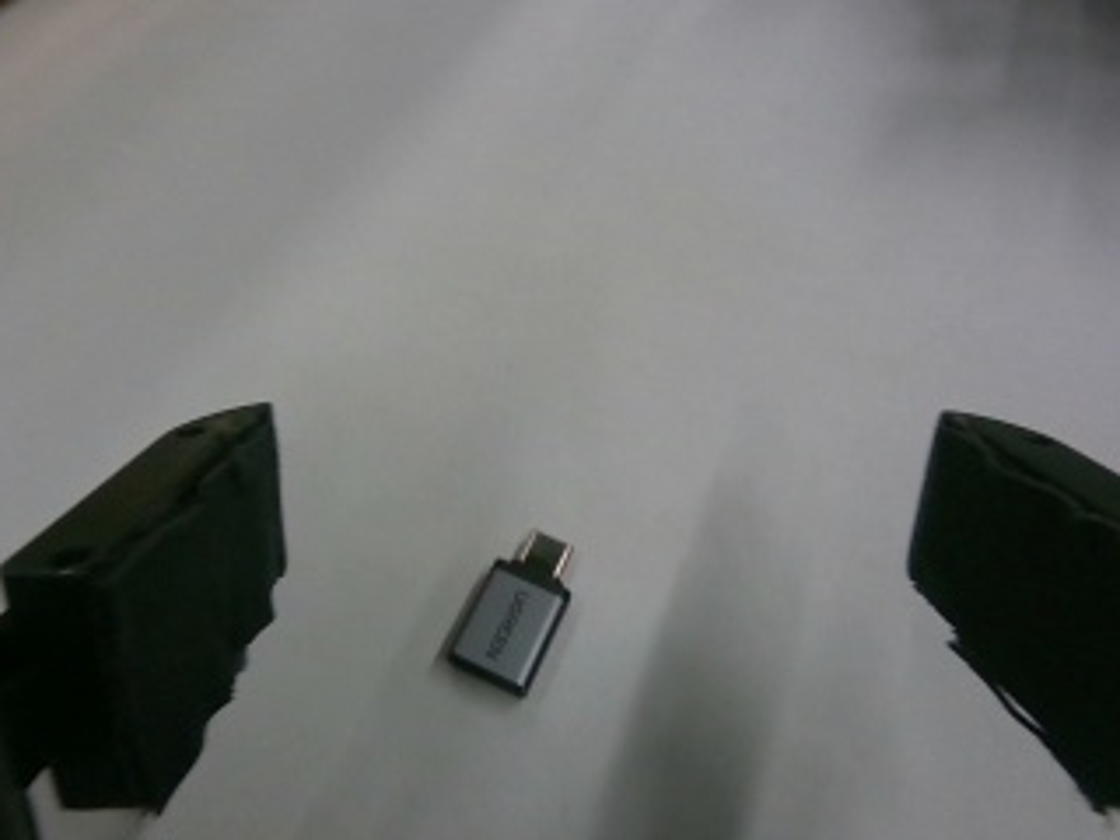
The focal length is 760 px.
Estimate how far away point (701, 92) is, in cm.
21.7
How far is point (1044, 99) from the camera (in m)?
0.227
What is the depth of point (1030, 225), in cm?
19.5
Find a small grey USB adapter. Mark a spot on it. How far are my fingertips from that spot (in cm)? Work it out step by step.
Where the fingertips would meet: at (593, 470), depth ≈ 11.4 cm
Small grey USB adapter: at (516, 610), depth ≈ 12.5 cm
Forward = object depth − fingertip depth = 12.5 − 11.4 = 1.1 cm
Right of the fingertips ≈ -1.2 cm
Down from the fingertips ≈ 2.4 cm
Distance = √(forward² + right² + down²) = √(1.1² + (-1.2)² + 2.4²) = 2.9 cm
